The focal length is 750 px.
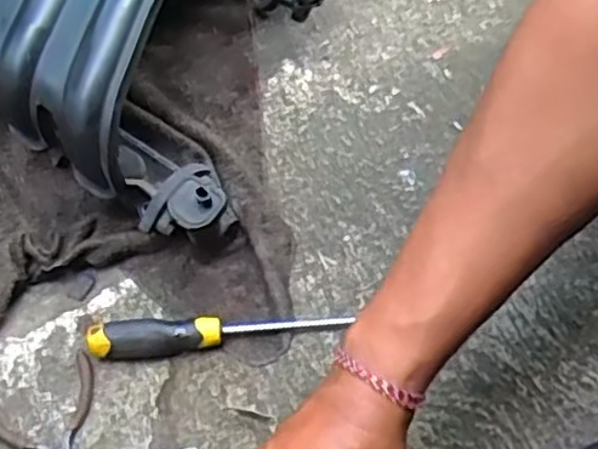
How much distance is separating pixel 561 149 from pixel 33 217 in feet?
1.59

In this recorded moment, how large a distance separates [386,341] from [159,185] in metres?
0.30

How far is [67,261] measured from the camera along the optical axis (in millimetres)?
644

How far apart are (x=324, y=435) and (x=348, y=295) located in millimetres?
260

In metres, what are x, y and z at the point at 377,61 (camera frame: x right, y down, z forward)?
(0.080, -0.169, 0.788)

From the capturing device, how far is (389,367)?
1.326 ft

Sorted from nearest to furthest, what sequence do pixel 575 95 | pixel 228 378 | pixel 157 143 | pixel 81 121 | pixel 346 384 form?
pixel 575 95
pixel 346 384
pixel 81 121
pixel 228 378
pixel 157 143

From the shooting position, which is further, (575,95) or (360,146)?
(360,146)

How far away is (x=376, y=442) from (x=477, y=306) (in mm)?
87

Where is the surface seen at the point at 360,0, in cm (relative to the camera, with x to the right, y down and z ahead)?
(6.6, -24.2, 81.8)

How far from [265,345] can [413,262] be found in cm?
25.5

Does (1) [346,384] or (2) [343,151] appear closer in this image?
(1) [346,384]

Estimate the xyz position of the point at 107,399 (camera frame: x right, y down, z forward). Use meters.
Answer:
(-0.160, 0.146, 0.619)

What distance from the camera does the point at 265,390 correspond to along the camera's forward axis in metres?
0.62

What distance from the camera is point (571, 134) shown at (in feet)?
1.22

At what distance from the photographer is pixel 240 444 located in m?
0.61

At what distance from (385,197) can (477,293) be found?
306mm

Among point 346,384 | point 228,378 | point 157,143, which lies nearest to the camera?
point 346,384

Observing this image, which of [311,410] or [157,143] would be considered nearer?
[311,410]

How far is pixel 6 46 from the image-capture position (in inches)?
23.68

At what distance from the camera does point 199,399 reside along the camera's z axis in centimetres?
62.5

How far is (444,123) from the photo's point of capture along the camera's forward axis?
73.7 cm

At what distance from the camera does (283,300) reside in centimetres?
64.5
